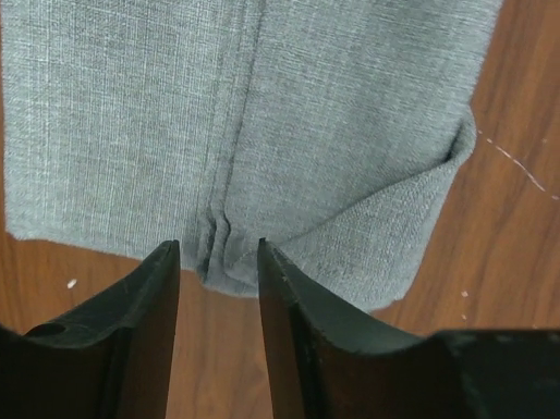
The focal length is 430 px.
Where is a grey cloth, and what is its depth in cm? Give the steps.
Position in the image: (218, 90)
Endpoints: (5, 120), (472, 120)
Size in the image = 472 - 5 = 467 px
True size ~ 17.1 cm
Depth = focal length * true size / size in the image = 430 * 17.1 / 467 = 15.7 cm
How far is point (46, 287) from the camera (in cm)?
19.8
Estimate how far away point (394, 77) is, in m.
0.150
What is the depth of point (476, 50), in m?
0.139
